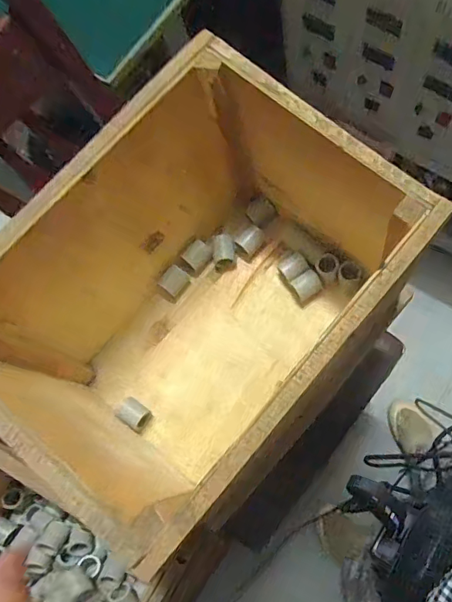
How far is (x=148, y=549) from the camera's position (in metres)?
0.36

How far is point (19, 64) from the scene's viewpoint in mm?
615

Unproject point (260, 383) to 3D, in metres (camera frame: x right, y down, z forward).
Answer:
(0.052, 0.118, 0.628)

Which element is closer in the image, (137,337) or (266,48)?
(137,337)

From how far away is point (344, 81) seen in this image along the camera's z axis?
94.8 cm

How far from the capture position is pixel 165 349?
26.55 inches

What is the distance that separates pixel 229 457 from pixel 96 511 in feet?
0.38

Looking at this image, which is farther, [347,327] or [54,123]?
[54,123]

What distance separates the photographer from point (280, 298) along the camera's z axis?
664 millimetres

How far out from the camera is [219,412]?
626 millimetres

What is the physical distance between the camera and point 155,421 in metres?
0.64

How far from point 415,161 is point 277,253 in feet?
1.69

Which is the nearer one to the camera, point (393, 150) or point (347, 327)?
point (347, 327)

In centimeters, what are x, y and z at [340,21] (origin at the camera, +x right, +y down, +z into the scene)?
(21.0, -47.8, 84.5)

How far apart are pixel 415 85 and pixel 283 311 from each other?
540 mm

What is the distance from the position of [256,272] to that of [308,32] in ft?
1.69

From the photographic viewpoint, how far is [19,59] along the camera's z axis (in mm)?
613

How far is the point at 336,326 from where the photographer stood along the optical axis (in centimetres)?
37.9

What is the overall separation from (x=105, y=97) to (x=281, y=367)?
16.46 inches

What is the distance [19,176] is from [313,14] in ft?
1.89

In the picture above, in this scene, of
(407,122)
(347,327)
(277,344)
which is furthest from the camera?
(407,122)

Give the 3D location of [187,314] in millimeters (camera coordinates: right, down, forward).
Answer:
(-47, 25, 686)

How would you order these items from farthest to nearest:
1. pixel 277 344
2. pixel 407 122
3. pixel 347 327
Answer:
pixel 407 122
pixel 277 344
pixel 347 327
